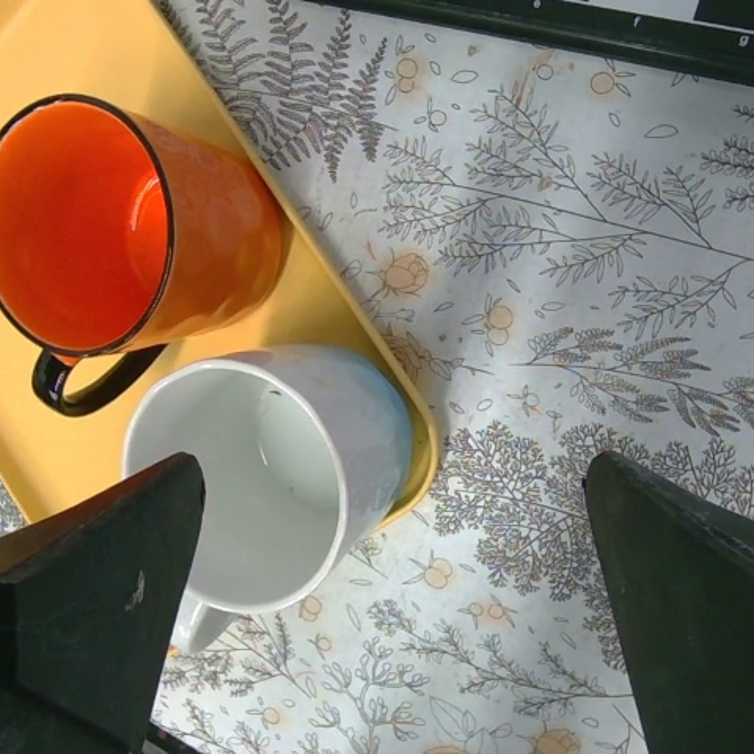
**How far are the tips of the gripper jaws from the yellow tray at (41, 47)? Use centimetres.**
30.5cm

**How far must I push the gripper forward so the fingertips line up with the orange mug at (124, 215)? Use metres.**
0.160m

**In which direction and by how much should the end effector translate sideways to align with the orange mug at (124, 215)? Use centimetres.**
left 11.7cm

